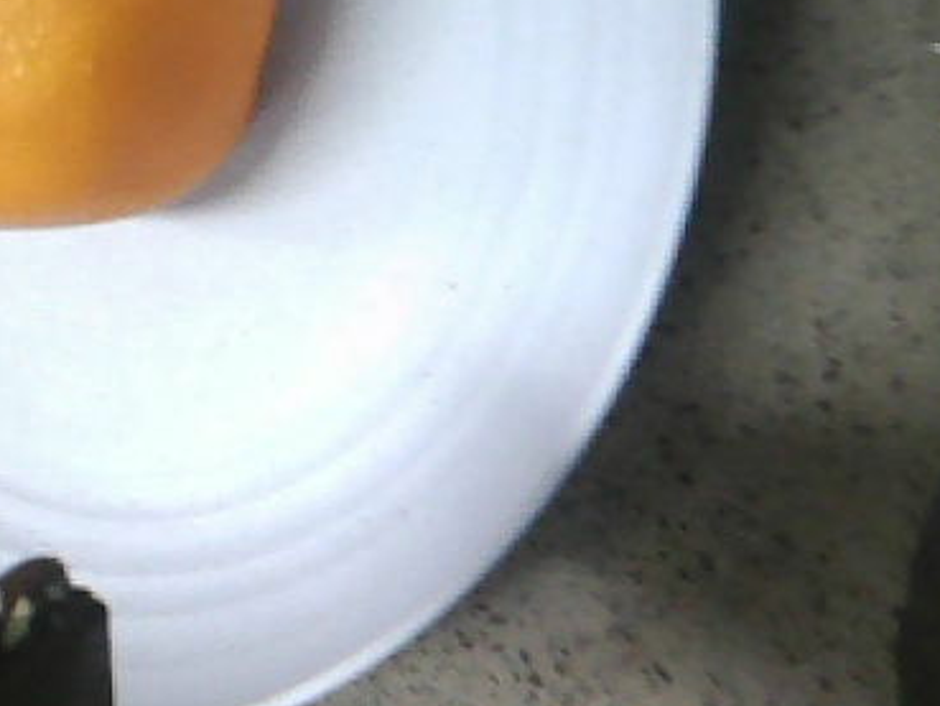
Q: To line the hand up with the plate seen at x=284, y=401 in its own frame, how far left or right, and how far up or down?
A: Go 35 millimetres left and 20 millimetres down.
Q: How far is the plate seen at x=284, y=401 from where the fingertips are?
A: The gap is 103 millimetres.
